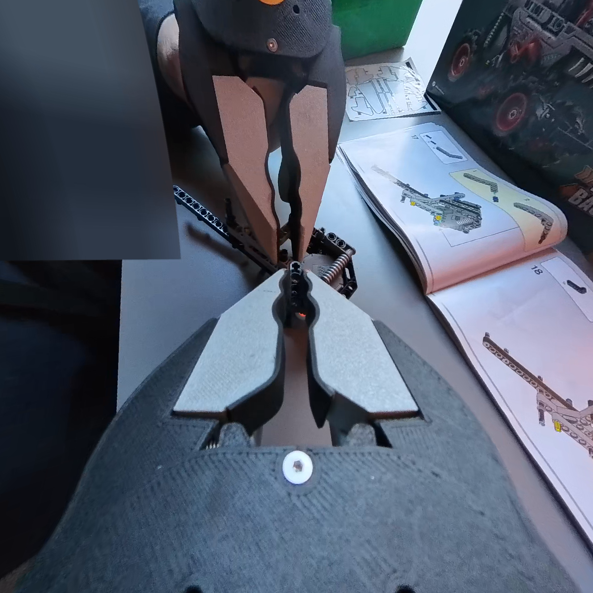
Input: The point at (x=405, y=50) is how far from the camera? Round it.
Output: Its depth is about 0.35 metres.
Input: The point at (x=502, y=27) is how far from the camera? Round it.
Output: Its depth is about 0.22 metres.
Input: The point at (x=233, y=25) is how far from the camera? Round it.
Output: Its depth is about 0.12 metres.
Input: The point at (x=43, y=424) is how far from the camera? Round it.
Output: Its depth is about 0.18 metres.
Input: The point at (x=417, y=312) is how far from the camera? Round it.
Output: Its depth is about 0.19 metres.
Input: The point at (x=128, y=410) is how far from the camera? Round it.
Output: Its depth is about 0.06 metres.
